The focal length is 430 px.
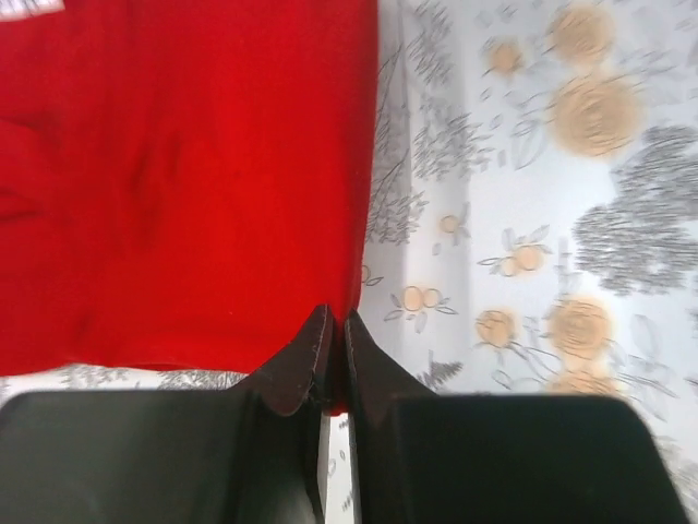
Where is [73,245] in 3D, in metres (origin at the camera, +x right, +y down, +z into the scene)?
(-0.181, -0.014, 0.288)

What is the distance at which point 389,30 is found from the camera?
0.750 ft

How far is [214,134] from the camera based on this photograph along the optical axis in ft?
0.87

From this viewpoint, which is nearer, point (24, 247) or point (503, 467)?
point (503, 467)

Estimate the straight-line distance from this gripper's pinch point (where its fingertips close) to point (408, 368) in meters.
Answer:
0.09

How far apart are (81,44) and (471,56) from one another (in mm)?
229

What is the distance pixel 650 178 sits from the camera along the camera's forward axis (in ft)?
0.68

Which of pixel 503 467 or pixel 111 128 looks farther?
pixel 111 128

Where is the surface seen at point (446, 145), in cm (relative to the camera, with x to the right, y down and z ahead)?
(5.5, -6.2, 22.2)

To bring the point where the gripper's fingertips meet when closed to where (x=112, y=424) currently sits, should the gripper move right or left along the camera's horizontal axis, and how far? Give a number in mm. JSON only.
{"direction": "left", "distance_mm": 16}

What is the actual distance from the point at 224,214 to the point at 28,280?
0.443 feet

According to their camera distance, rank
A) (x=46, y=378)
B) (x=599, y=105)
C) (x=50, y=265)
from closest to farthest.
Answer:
1. (x=599, y=105)
2. (x=46, y=378)
3. (x=50, y=265)

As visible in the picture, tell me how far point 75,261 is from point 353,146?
213 millimetres

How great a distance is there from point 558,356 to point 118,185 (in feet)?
0.93

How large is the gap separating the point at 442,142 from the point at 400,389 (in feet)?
0.56

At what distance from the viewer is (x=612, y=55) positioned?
210 millimetres

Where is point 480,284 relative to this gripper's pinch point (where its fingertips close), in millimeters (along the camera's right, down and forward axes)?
(73, -9, 68)

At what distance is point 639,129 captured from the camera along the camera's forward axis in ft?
0.68

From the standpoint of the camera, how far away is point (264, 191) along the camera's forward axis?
0.832 feet

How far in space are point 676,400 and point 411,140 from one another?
0.18 meters

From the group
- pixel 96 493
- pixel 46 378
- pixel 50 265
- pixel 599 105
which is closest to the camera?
pixel 96 493

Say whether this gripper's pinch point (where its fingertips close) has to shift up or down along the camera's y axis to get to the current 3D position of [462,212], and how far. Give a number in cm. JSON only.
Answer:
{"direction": "up", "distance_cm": 4.5}

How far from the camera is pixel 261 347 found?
0.23 meters

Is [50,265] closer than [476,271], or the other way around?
[476,271]

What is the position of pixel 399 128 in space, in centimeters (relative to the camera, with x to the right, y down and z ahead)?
(3.1, -7.3, 22.6)

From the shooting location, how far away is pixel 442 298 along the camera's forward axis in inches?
8.66

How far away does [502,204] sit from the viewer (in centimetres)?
21.7
